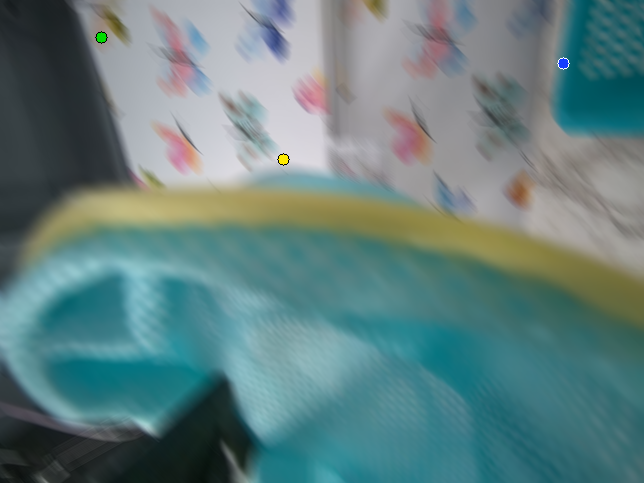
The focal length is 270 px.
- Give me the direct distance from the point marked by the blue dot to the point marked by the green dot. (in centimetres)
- About 85.7 centimeters
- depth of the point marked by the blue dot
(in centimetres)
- About 25.0 centimeters
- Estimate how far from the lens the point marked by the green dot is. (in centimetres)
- About 63.7 centimeters
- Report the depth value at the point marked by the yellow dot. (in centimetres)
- About 65.0 centimeters
